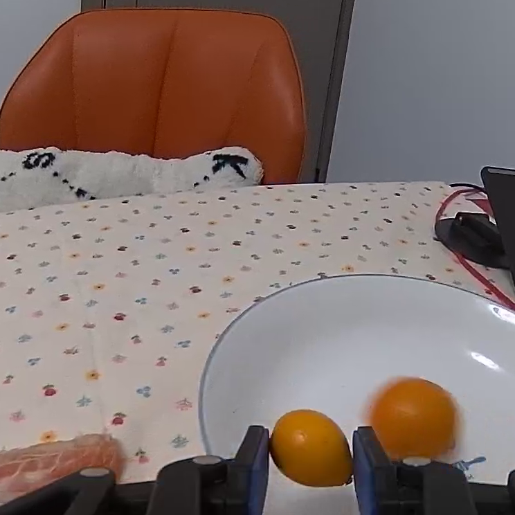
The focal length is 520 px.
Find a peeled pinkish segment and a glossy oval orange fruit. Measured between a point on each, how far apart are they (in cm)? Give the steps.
Peeled pinkish segment: at (46, 468), depth ≈ 18.0 cm
Glossy oval orange fruit: at (311, 448), depth ≈ 14.6 cm
Difference in the image plane ≈ 10.9 cm
Depth difference = 18.0 - 14.6 = 3.4 cm
Distance = √(difference in the image plane² + depth difference²) = √(10.9² + 3.4²) = 11.4 cm
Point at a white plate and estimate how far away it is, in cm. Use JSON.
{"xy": [355, 324], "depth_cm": 28.8}
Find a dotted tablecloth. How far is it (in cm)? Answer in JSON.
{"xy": [7, 298], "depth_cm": 29.7}
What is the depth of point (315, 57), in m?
1.60
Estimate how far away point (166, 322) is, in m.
0.30
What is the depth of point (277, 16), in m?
1.47
